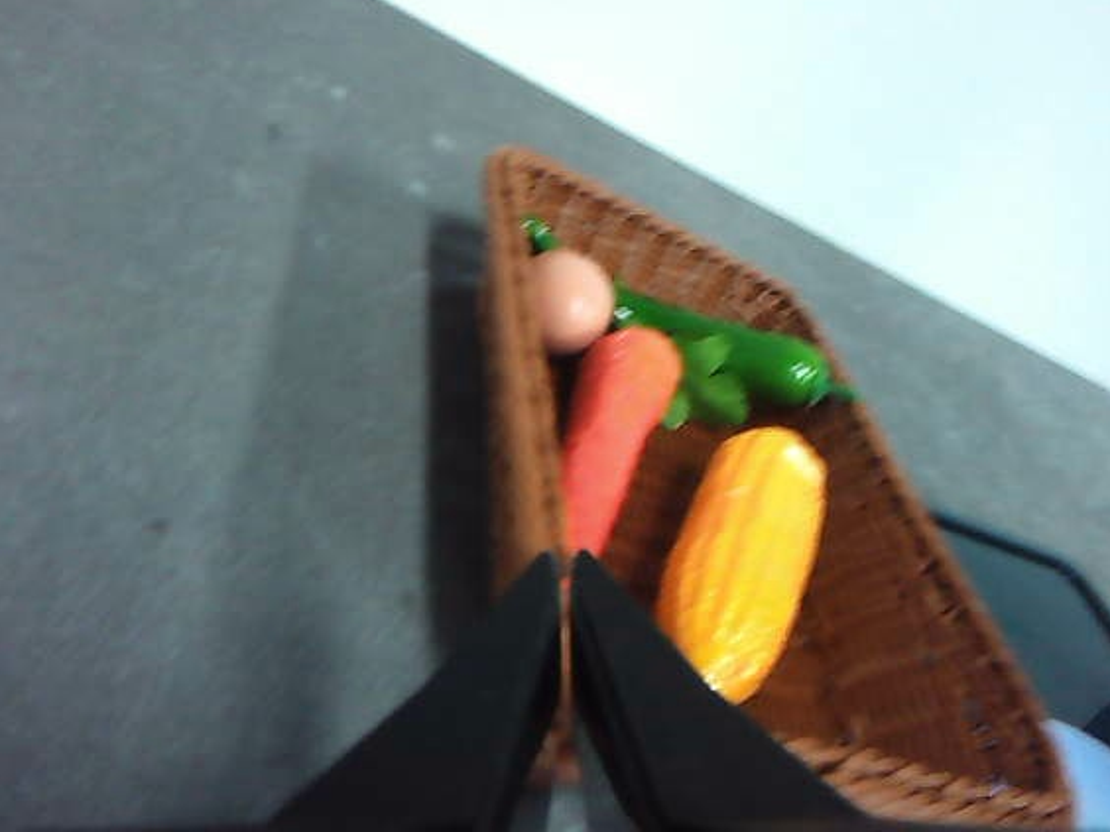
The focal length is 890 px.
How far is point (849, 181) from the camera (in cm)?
85.5
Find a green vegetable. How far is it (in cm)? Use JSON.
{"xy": [750, 360], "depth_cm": 41.5}
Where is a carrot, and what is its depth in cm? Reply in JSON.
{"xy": [609, 427], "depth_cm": 32.0}
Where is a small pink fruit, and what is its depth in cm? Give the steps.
Pixel: (569, 299)
Edge pixels: (558, 248), (587, 344)
Size in pixels = sqrt((587 - 558)^2 + (344 - 248)^2) = 100 px
Physical size ≈ 4.5 cm
Distance from the camera = focal length * physical size / size in pixels = 890 * 4.5 / 100 = 40.0 cm
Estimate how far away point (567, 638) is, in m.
0.112
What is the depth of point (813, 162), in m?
0.836
